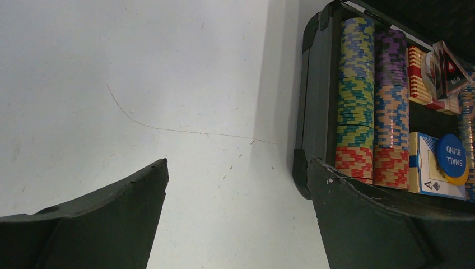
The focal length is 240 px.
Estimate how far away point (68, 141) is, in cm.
18.0
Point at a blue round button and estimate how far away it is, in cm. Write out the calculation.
Location: (451, 151)
Endpoints: (444, 136), (458, 177)
Size in the image = sqrt((458 - 444)**2 + (177 - 136)**2) = 43 px
True size ~ 4.8 cm
Distance from the camera = focal length * true size / size in the image = 240 * 4.8 / 43 = 26.8 cm
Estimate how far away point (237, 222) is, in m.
0.226
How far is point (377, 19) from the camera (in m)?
0.263
